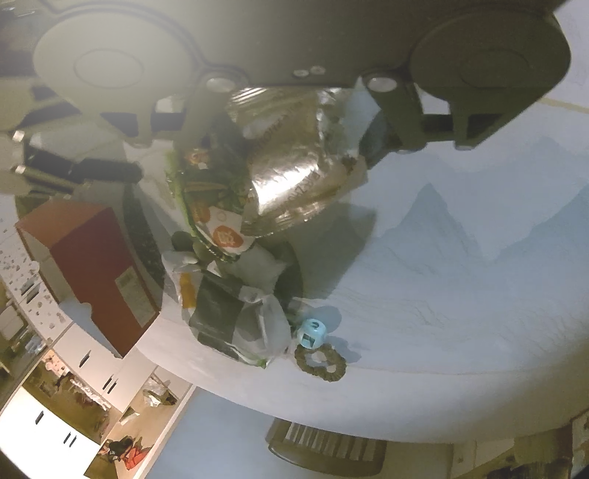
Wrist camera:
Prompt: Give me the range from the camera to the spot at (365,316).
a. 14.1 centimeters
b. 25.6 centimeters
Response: b. 25.6 centimeters

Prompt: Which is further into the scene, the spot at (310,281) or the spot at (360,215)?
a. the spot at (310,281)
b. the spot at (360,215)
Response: a. the spot at (310,281)

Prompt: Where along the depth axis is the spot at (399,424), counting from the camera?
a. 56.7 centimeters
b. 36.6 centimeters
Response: b. 36.6 centimeters

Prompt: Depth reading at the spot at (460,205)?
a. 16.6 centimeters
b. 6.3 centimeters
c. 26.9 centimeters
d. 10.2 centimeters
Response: a. 16.6 centimeters

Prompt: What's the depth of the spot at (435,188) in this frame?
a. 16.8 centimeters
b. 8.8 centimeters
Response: a. 16.8 centimeters

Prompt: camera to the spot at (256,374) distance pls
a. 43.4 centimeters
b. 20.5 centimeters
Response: a. 43.4 centimeters

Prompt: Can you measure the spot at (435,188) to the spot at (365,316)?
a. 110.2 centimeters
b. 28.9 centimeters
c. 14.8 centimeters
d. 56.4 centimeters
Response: c. 14.8 centimeters

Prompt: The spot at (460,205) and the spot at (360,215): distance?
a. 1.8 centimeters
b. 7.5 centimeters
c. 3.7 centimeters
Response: b. 7.5 centimeters

